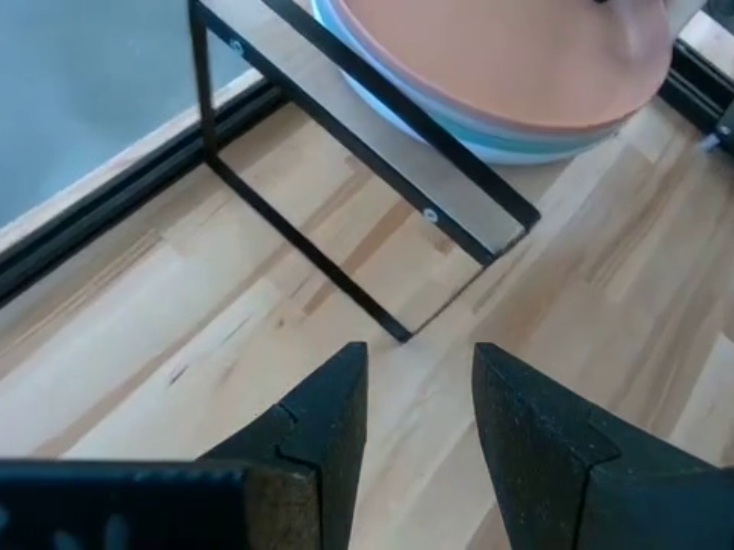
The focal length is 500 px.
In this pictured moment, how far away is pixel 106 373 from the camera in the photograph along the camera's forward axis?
31.1cm

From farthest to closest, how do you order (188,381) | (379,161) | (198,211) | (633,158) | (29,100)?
(29,100) → (633,158) → (198,211) → (188,381) → (379,161)

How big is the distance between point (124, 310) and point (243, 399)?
98 millimetres

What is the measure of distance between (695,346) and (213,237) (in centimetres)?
40.5

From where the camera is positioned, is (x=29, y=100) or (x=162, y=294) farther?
(x=29, y=100)

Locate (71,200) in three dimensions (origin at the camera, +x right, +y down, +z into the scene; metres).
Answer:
(-0.196, -0.049, 0.332)

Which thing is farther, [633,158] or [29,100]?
[29,100]

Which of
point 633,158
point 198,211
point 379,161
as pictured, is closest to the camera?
point 379,161

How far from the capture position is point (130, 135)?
1298 mm

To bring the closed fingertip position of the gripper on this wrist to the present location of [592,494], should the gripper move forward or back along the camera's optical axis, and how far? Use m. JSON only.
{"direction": "back", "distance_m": 0.051}

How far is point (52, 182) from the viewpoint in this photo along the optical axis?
120.8 centimetres

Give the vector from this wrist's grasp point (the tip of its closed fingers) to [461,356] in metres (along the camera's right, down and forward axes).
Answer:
(0.056, 0.041, 0.256)

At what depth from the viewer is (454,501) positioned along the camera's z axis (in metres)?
0.33

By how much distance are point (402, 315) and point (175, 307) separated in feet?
0.52

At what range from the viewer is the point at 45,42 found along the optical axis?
1.34 m

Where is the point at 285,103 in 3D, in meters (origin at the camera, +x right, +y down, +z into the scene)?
(-0.068, -0.143, 0.414)

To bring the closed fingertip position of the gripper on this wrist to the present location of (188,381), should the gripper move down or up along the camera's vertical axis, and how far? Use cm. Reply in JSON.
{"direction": "down", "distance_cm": 4.8}

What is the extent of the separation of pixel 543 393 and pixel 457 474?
11.06 inches

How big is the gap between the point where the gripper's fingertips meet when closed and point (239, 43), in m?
0.21

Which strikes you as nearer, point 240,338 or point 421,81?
point 421,81

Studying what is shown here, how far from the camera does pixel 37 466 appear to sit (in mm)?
37

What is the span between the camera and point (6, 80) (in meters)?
1.28

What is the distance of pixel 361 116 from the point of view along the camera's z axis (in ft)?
0.78

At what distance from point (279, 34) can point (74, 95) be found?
1325 mm

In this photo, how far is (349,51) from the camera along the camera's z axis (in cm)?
20.8

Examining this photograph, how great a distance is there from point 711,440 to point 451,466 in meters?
0.22

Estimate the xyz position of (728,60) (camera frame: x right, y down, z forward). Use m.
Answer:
(0.425, -0.252, 0.564)
